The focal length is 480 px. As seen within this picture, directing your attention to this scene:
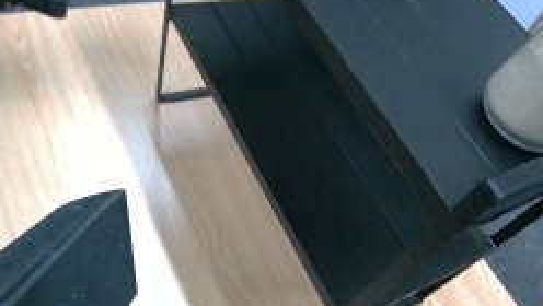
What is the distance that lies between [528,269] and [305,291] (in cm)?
135.9

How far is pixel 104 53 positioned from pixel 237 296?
42.5 cm

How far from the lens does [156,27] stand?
81.2 cm

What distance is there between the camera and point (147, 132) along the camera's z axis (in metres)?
0.69

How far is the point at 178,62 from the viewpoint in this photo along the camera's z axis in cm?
77.7

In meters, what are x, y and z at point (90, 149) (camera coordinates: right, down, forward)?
(-0.236, -0.003, 0.643)

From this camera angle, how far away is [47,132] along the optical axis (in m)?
0.64

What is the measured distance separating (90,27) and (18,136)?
0.764 ft

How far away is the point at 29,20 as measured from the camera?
0.75 meters

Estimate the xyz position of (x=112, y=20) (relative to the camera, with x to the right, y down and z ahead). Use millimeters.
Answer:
(-253, -212, 795)

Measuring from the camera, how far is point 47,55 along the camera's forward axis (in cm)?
71.8

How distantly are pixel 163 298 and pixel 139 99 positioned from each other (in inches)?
11.90

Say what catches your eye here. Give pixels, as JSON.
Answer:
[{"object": "rack", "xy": [368, 55]}]

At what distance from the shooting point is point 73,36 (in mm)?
752

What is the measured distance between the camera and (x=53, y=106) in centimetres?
66.8
